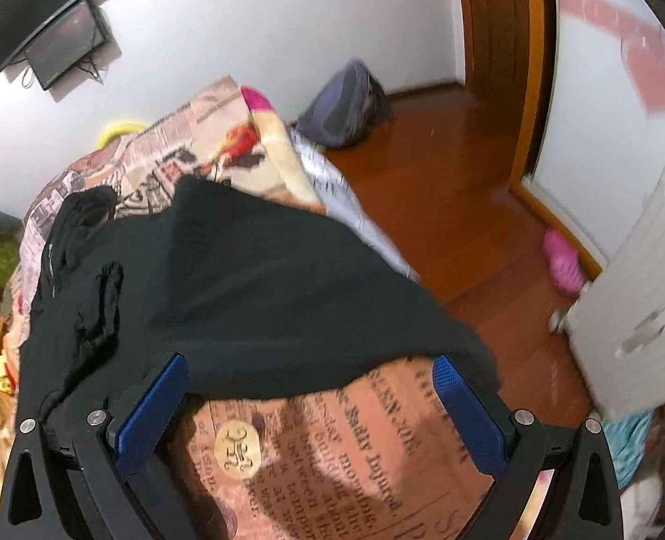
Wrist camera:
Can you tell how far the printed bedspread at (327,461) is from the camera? 13.9 cm
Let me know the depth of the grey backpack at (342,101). 115.9 cm
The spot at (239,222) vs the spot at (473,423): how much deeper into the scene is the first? 17.5 cm
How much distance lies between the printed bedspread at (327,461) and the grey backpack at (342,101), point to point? 134.8 cm
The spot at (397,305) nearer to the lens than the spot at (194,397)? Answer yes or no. no
